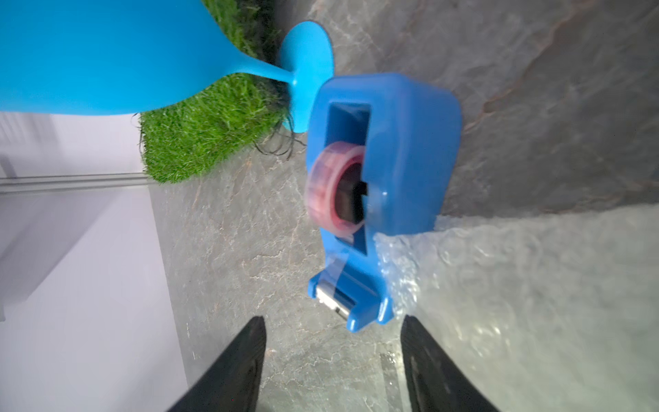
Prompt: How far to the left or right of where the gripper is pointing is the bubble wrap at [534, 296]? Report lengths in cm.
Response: right 8.5

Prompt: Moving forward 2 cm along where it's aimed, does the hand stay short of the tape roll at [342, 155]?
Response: yes

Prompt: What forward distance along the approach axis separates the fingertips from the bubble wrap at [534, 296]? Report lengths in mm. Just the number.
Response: 9

